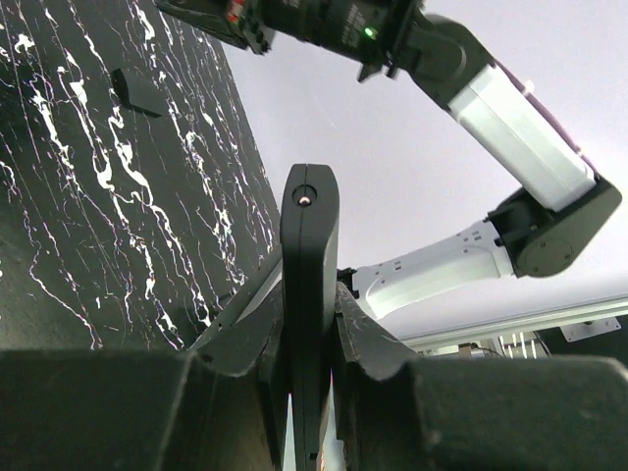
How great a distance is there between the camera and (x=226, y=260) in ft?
1.648

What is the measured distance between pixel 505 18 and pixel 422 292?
0.538 meters

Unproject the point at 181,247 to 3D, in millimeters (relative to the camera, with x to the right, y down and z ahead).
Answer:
(-144, 9, 410)

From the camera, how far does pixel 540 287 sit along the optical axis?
81.3 cm

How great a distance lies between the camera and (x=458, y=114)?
0.350 meters

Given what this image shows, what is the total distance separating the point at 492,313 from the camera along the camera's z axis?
33.49 inches

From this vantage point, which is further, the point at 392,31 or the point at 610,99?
the point at 610,99

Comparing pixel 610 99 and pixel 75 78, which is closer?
pixel 75 78

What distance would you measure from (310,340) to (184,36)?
1.937 ft

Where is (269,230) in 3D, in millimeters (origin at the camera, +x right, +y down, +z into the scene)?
(-83, -16, 690)

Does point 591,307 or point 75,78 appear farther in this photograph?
point 591,307

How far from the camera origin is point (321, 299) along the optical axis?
0.292ft

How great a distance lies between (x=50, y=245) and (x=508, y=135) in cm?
39.2

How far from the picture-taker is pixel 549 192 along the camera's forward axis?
39.0cm

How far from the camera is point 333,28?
32.4cm

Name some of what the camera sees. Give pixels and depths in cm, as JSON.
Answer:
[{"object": "remote control", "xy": [309, 226], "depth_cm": 8.5}]

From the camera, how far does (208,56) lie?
62.1 centimetres

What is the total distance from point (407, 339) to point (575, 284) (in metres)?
0.373
